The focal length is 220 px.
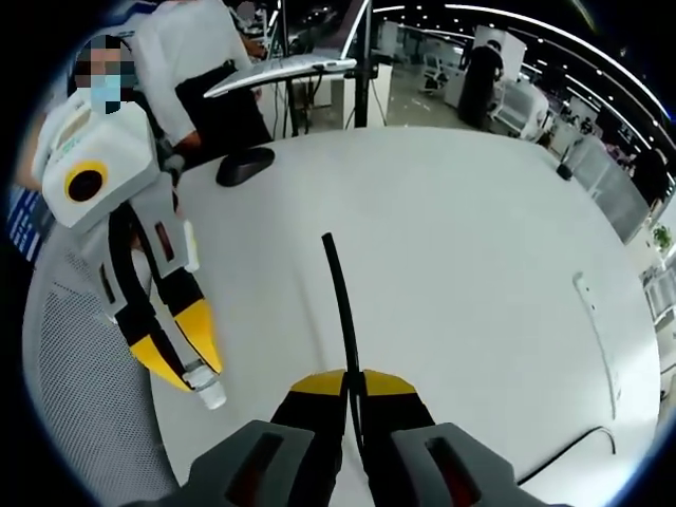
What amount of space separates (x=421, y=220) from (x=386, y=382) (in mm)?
215

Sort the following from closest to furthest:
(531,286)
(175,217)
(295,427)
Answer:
(295,427) < (175,217) < (531,286)

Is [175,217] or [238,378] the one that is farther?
[238,378]

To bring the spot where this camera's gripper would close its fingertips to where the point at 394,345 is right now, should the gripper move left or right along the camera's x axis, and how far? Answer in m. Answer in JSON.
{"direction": "right", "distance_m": 0.036}

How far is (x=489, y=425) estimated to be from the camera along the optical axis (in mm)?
130

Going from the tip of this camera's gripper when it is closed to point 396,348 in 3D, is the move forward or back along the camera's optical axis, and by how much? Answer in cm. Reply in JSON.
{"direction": "forward", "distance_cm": 5.1}

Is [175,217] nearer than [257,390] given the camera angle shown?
Yes

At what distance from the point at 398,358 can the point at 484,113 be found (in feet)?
10.73

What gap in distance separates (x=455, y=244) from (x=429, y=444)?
0.769ft

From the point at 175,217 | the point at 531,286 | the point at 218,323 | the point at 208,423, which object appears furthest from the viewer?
the point at 531,286

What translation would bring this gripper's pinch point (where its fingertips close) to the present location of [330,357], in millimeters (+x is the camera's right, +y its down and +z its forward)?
(-18, 16, 45)

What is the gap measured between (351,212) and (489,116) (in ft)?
10.52

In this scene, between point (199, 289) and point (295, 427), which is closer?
point (295, 427)

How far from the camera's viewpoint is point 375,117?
1.49 m

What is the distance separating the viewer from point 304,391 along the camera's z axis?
3.03 inches

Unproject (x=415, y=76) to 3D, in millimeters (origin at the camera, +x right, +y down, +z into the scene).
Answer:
(1296, -3512, 2993)

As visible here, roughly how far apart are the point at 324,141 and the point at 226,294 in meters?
0.31

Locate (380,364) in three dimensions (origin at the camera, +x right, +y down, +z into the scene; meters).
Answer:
(0.028, 0.084, 0.168)

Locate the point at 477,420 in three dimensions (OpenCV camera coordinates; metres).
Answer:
(0.116, 0.140, 0.135)

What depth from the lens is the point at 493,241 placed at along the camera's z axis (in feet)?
0.81

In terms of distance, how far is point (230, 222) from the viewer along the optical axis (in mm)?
249

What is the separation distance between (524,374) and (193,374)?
0.28 metres

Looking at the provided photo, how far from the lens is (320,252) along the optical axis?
0.745ft

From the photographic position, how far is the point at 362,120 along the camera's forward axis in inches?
19.20

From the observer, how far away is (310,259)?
0.22 metres

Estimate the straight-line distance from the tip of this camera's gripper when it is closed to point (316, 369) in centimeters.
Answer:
5.5

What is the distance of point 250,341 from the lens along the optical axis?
174 mm
